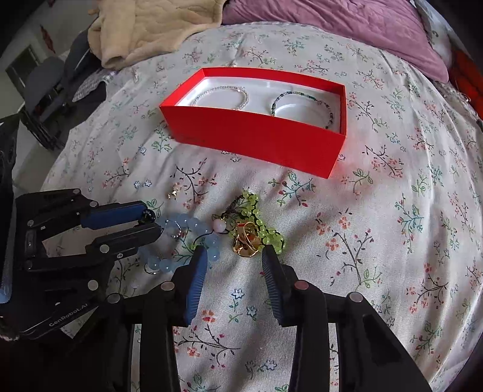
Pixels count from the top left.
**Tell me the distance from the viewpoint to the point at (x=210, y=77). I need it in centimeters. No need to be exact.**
Approximately 21 centimeters.

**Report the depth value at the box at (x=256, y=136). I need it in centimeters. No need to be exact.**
It's 16 centimeters away.

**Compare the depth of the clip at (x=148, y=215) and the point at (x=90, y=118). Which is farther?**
The point at (x=90, y=118) is farther.

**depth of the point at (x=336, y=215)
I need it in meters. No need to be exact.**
Roughly 0.14 meters.

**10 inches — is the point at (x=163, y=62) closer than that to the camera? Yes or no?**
no

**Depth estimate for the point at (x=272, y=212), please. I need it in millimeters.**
I'd estimate 157 millimeters.

